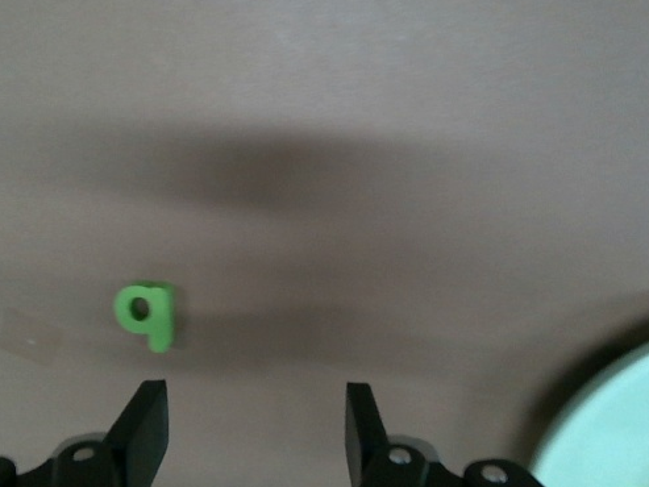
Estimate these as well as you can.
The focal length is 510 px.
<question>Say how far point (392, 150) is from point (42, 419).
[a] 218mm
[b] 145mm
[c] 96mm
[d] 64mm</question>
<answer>a</answer>
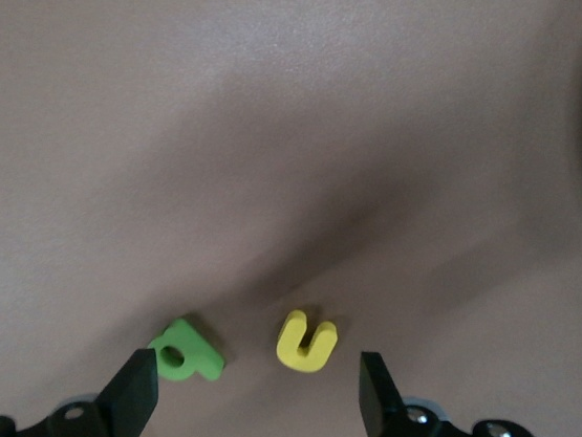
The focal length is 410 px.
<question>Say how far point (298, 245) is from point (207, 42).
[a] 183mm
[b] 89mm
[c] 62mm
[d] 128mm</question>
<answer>b</answer>
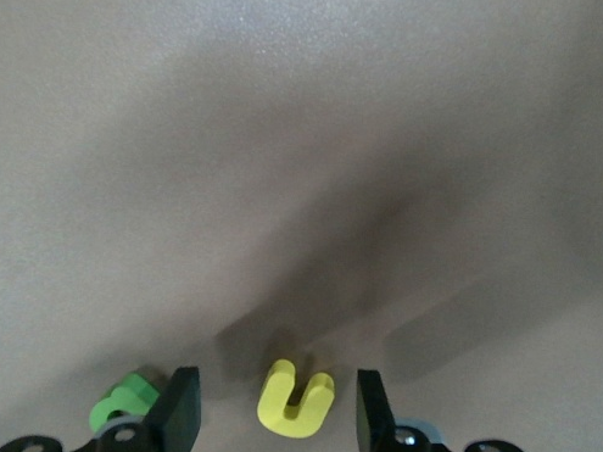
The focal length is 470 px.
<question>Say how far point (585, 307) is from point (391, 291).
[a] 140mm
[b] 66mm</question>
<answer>b</answer>
